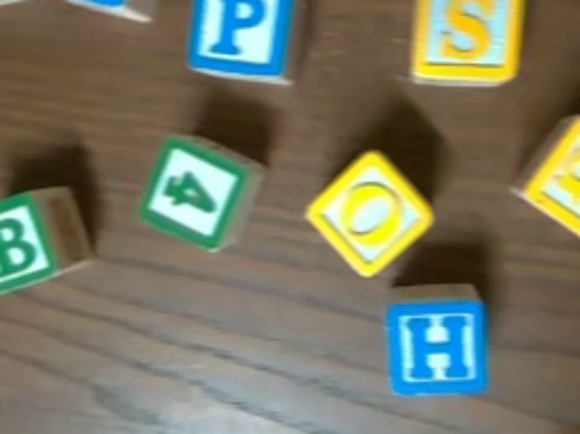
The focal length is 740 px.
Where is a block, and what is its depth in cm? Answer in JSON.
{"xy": [369, 212], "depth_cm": 23.3}
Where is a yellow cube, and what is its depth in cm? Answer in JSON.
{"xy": [471, 5], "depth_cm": 21.8}
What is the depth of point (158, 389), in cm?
28.7
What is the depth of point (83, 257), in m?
0.27
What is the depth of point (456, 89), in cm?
25.0
